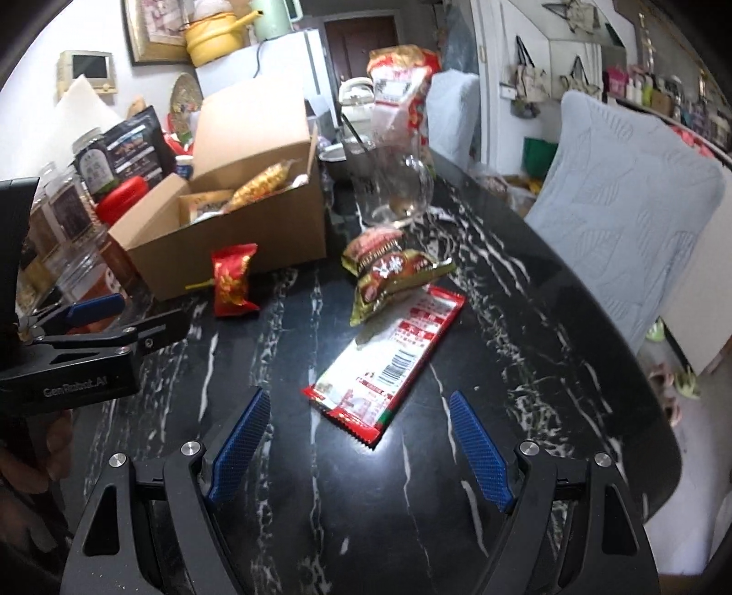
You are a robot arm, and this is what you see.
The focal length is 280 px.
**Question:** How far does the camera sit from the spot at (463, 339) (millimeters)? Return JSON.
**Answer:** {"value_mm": 202}

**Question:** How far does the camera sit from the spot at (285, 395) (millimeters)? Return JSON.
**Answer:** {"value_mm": 193}

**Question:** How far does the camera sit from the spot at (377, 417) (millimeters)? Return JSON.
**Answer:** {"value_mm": 161}

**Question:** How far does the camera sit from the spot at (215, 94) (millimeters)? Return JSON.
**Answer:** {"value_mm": 427}

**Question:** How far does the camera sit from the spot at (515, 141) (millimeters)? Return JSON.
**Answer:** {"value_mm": 1608}

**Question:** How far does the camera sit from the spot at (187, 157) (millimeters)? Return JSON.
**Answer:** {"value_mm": 380}

